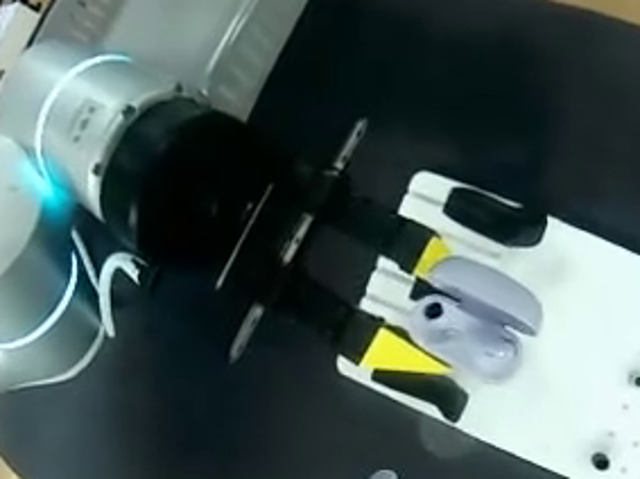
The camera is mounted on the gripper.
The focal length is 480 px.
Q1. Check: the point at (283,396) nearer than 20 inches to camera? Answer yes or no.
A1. yes

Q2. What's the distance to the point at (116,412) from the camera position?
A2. 16.6 inches

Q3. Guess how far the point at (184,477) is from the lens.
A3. 15.0 inches

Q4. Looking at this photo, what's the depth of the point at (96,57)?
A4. 11.0 inches

